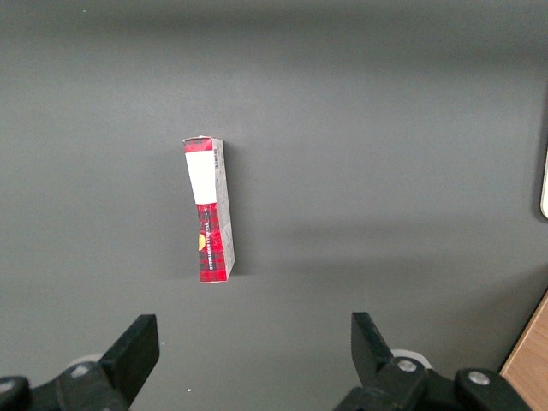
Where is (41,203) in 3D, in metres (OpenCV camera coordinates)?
(-0.384, -0.011, 0.540)

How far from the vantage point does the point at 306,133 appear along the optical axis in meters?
0.52

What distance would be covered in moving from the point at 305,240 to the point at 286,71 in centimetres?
26.7

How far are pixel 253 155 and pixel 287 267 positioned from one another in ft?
0.64

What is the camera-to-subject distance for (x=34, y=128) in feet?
1.70

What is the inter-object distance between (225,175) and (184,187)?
0.07 metres

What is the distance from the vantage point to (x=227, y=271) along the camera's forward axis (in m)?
0.49

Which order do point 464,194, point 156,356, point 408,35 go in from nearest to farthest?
point 156,356, point 408,35, point 464,194

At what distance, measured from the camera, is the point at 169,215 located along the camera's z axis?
547 mm

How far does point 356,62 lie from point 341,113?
0.252 feet

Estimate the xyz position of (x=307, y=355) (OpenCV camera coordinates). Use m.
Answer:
(0.056, 0.262, 0.596)

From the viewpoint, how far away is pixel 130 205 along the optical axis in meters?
0.54

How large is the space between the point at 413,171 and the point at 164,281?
45.1 centimetres

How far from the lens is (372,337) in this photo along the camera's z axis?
0.12m

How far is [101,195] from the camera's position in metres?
0.54

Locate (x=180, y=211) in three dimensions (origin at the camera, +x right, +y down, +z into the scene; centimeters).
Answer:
(-15.8, 0.2, 54.5)

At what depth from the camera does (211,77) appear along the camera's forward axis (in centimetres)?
50.5

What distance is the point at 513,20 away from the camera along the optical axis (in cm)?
49.0

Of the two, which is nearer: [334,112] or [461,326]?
[334,112]

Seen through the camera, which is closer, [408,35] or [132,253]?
[408,35]

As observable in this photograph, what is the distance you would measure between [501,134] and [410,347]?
39.3cm

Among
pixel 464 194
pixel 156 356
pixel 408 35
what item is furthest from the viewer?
pixel 464 194

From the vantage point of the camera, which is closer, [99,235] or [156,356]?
[156,356]
